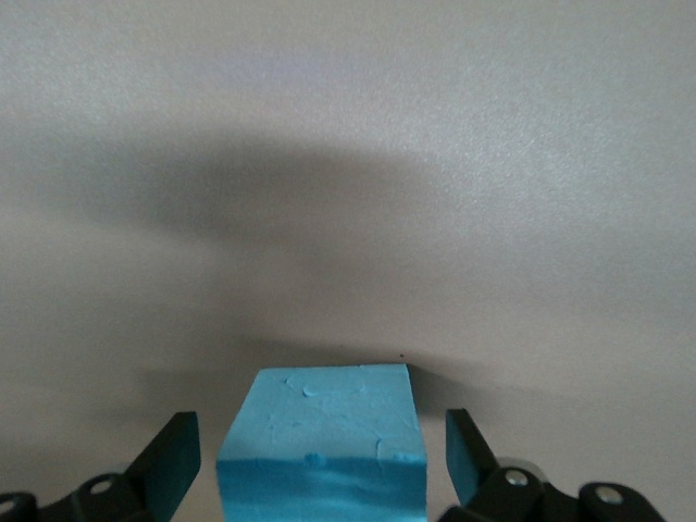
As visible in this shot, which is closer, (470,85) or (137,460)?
(137,460)

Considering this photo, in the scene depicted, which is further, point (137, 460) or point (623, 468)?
point (623, 468)

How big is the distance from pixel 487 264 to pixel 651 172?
0.066 metres

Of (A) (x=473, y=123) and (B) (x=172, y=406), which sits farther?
(B) (x=172, y=406)

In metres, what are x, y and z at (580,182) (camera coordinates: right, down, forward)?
(0.083, -0.029, 0.152)

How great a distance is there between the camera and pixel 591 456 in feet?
0.578

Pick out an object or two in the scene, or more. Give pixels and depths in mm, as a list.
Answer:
- blue foam cube (321,457): 114 mm

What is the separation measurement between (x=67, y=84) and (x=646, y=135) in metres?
0.208

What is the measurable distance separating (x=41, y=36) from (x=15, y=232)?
0.242ft

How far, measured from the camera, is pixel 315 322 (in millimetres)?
168

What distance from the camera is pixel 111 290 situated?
0.552ft

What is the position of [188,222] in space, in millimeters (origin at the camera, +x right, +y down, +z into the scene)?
(-62, -15, 161)

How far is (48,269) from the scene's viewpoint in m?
0.167

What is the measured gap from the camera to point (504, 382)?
17.1 centimetres

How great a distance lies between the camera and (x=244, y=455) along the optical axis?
0.377 ft

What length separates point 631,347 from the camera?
0.165m

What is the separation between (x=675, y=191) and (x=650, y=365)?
0.069 m

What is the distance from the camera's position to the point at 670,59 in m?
0.142
